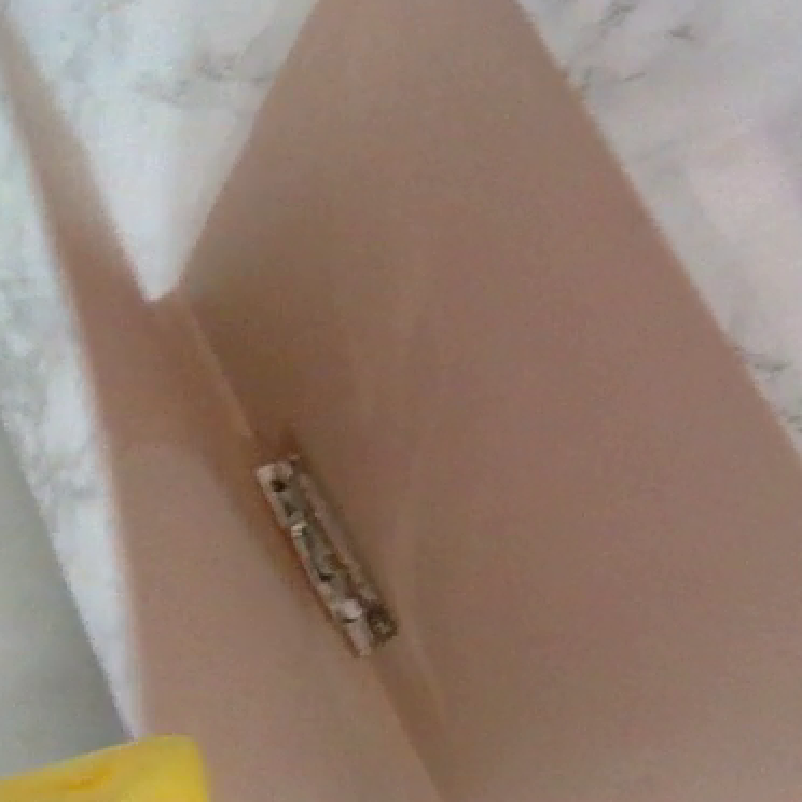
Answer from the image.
Suppose the image is cut down the middle and the two halves trade places. Would the open folder then sit in the left-hand half?
A) yes
B) no
A) yes

If motion from the metal clip's position to the open folder's position continued one more equal step, would it end up to the left or right of the open folder?
A) left
B) right
B) right

As the wrist camera sees it, which direction, left or right, brings the gripper toward contact with the metal clip?
A) left
B) right
A) left

